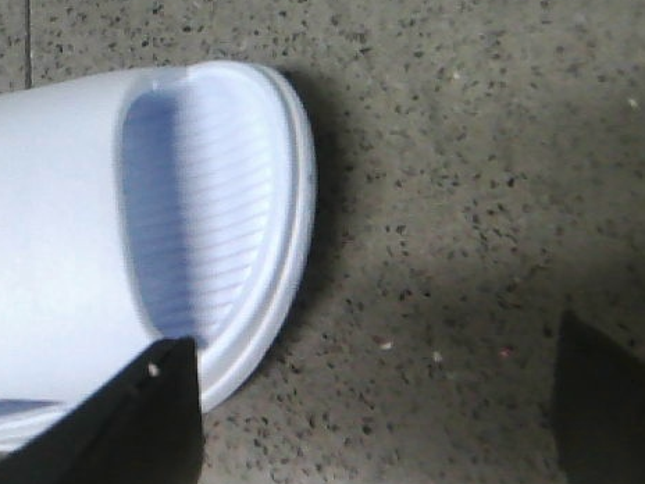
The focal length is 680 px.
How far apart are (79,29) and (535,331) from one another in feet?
0.603

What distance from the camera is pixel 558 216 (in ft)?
0.616

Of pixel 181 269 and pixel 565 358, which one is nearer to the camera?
pixel 565 358

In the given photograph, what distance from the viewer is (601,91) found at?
0.625 feet

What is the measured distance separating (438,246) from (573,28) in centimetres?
7.6

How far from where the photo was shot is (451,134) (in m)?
0.200

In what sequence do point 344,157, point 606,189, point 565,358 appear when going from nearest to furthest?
point 565,358 < point 606,189 < point 344,157

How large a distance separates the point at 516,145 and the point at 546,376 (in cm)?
6.5

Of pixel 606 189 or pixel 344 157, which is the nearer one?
pixel 606 189

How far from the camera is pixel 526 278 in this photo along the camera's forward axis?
188 millimetres

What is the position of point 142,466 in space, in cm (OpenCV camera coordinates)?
(-2.4, 3.0, 9.5)

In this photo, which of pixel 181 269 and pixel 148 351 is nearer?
pixel 148 351

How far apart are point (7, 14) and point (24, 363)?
14.0 cm

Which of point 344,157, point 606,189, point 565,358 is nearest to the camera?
point 565,358

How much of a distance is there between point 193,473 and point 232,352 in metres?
0.067

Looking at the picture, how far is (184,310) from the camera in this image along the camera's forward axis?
0.189m

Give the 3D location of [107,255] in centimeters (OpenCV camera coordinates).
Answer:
(-5.4, 0.3, 17.9)

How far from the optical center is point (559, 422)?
114 mm

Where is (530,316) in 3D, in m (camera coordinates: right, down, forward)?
(0.057, 0.020, 0.186)

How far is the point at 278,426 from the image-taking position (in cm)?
20.0

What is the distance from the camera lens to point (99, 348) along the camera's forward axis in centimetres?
18.1

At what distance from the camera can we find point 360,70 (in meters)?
0.212
